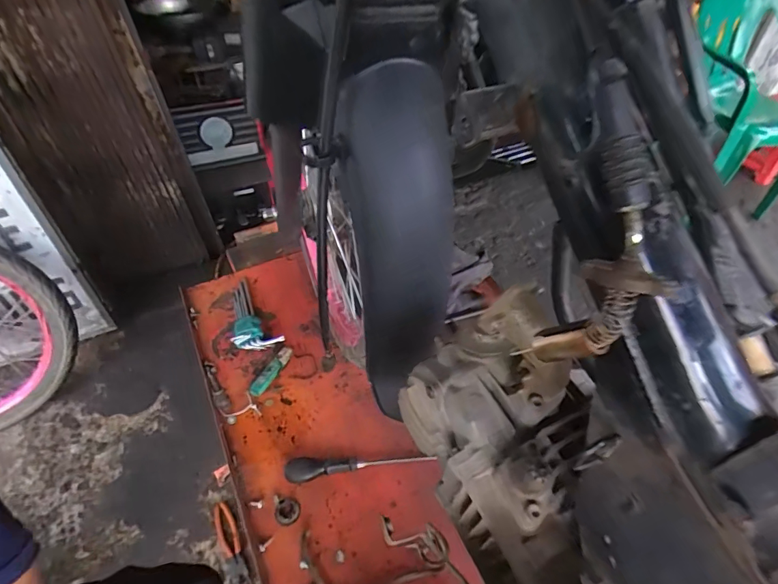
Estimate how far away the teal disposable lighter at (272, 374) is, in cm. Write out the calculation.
Opposite edges: (290, 348), (250, 395)
Real size ~ 11.0 cm
Apparent size = sqrt((290 - 250)**2 + (395 - 348)**2) = 62 px
Focal length ~ 430 px
Depth = focal length * real size / apparent size = 430 * 11.0 / 62 = 76.3 cm
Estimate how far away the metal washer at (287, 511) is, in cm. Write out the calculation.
Opposite edges: (287, 496), (287, 526)
Real size ~ 4.1 cm
Apparent size = 526 - 496 = 30 px
Depth = focal length * real size / apparent size = 430 * 4.1 / 30 = 58.8 cm
